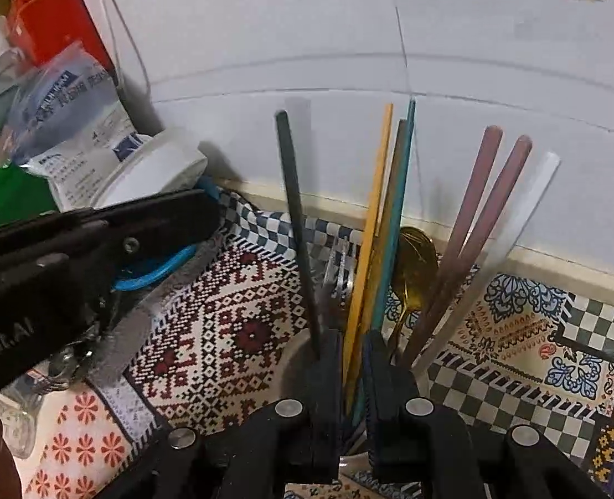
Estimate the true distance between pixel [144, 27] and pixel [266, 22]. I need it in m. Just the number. 0.181
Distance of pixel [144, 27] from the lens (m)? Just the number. 0.292
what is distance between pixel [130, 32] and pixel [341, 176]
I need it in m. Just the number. 0.314
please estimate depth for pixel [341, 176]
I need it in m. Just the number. 0.318
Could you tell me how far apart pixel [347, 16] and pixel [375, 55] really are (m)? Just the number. 0.033
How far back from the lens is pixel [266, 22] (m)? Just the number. 0.223
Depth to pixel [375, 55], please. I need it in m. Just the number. 0.200
